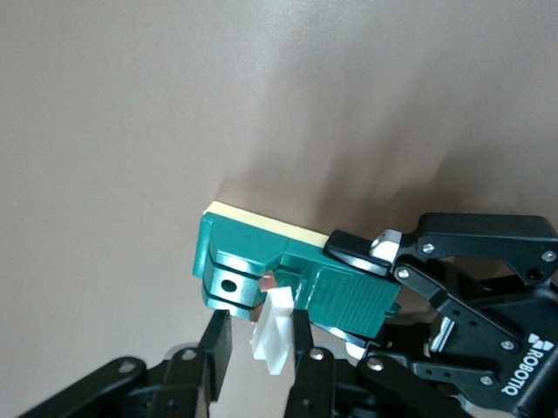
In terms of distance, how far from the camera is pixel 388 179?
184 mm

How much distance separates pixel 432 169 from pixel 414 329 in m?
0.099

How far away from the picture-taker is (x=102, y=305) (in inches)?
10.14

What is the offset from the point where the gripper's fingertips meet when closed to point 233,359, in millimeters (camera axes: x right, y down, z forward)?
(-26, 54, 93)

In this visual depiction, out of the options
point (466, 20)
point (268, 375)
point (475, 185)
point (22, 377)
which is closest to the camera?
point (466, 20)

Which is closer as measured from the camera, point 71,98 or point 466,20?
point 466,20

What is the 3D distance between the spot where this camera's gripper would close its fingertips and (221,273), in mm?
35

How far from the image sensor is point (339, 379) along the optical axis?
0.110m

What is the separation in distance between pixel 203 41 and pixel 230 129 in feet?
0.151

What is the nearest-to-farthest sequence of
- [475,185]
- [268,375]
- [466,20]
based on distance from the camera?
[466,20], [475,185], [268,375]

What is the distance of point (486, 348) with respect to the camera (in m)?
0.167

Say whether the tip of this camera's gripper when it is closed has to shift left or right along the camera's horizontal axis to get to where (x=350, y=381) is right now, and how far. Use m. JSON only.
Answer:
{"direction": "right", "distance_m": 0.034}

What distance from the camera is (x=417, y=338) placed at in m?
0.198

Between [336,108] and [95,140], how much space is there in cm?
14.5

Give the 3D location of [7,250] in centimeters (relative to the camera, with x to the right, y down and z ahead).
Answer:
(-20.7, 3.0, 25.2)

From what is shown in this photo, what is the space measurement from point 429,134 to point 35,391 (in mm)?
402

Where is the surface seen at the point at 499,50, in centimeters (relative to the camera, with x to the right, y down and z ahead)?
(10.0, -7.3, 15.3)

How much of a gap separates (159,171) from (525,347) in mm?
215

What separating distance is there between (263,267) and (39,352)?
0.257 meters

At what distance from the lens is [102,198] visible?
0.722 ft

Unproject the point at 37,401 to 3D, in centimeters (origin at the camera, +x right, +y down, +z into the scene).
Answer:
(-23.5, 18.4, 32.3)

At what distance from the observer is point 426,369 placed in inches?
7.10

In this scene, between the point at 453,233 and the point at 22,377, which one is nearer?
the point at 453,233

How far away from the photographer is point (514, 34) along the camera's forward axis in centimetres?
15.0

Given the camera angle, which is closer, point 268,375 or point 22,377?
point 268,375

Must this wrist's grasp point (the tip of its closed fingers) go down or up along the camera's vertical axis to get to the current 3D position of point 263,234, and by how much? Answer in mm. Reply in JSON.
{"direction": "up", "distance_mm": 46}

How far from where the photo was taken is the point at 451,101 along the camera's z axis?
16.4 cm
